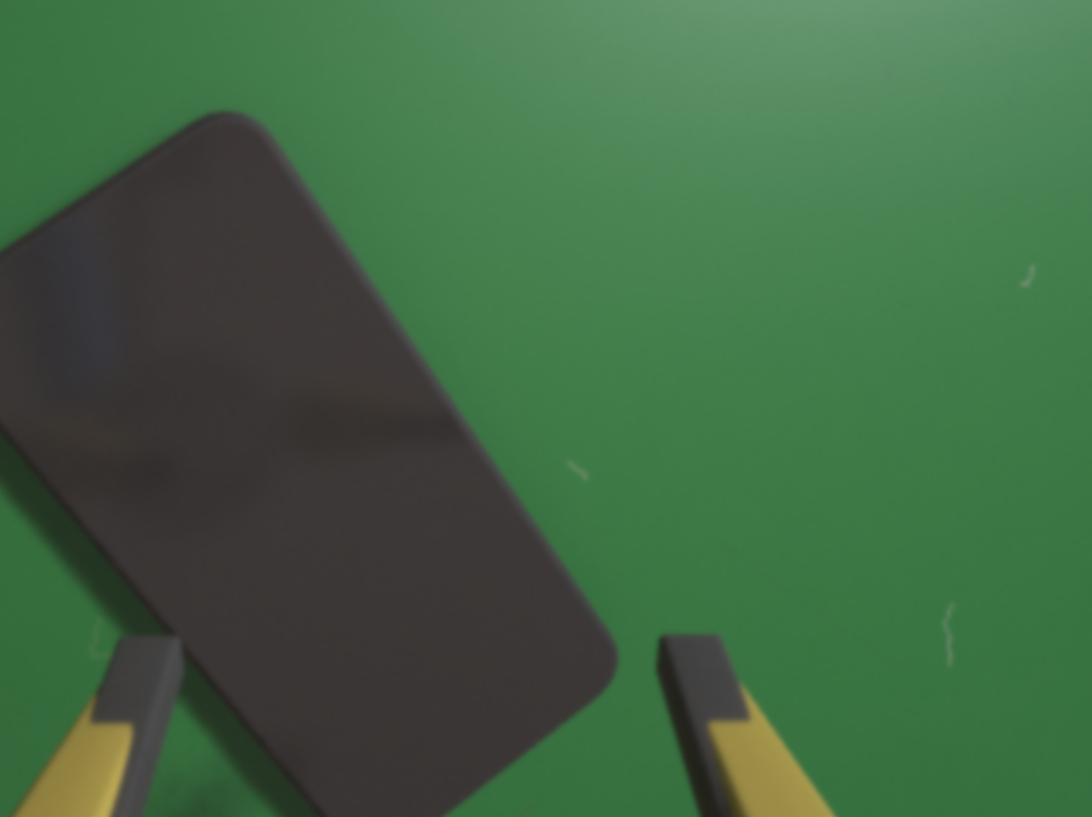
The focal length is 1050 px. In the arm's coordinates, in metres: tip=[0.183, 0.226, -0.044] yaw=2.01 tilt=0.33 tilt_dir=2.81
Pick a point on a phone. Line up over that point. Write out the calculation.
Phone: pixel (280, 480)
Where the gripper would land: (355, 524)
Offset right in the picture ≈ -0.014 m
Offset up in the picture ≈ 0.011 m
Picture right, in the arm's axes = (cos(yaw), sin(yaw)) = (cos(2.01), sin(2.01)) = (-0.425, 0.905)
Picture up, in the arm's axes = (-sin(yaw), cos(yaw)) = (-0.905, -0.425)
Move = offset right × picture right + offset up × picture up = -0.014 × (-0.425, 0.905) + 0.011 × (-0.905, -0.425) = (-0.004, -0.017) m
Goal = tip + move = (0.183, 0.226) + (-0.004, -0.017) = (0.179, 0.209) m
Distance to move = √((-0.004)² + (-0.017)²) = 0.017 m
Lined up before moving (within 0.02 m)? 0.017 < 0.02, so yes
